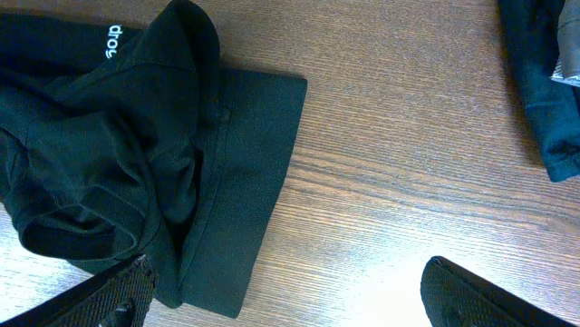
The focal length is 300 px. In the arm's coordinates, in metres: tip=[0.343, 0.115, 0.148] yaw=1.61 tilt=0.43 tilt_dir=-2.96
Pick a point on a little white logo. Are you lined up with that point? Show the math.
Little white logo: pixel (115, 31)
Spot straight below the gripper: (300, 203)
Gap right in the picture ~ -0.155 m
Gap up in the picture ~ 0.143 m
Picture right, in the arm's axes = (cos(yaw), sin(yaw)) = (cos(1.61), sin(1.61)) = (-0.039, 0.999)
Picture up, in the arm's axes = (-sin(yaw), cos(yaw)) = (-0.999, -0.039)
Move = gap right * picture right + gap up * picture up = -0.155 * (-0.039, 0.999) + 0.143 * (-0.999, -0.039) = (-0.137, -0.160) m
Goal = tip + move = (0.343, 0.115) + (-0.137, -0.160) = (0.206, -0.045) m
Distance to move = sqrt((-0.137)**2 + (-0.160)**2) = 0.211 m
Lined up (within 0.02 m)? 0.211 >= 0.02, so no
